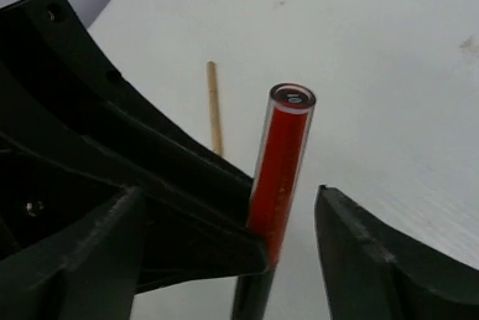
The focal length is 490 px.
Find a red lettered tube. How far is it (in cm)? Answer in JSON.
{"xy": [290, 108], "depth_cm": 13.2}
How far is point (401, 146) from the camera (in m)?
0.351
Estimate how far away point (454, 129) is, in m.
0.335
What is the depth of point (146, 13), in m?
0.617
